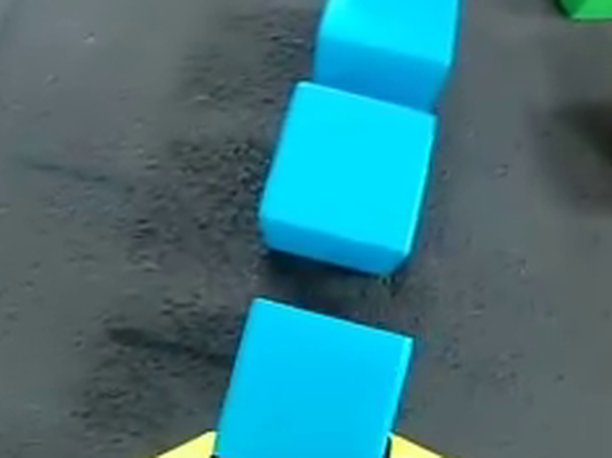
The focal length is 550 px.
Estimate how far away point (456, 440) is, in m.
0.123
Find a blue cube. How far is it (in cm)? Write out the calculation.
Pixel: (315, 388)
Edges: (230, 377), (392, 419)
Size in pixels = √((392 - 230)² + (419 - 377)²) = 167 px
True size ≈ 3.1 cm
Depth = focal length × true size / size in pixels = 550 × 3.1 / 167 = 10.2 cm
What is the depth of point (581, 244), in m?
0.135
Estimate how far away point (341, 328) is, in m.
0.101
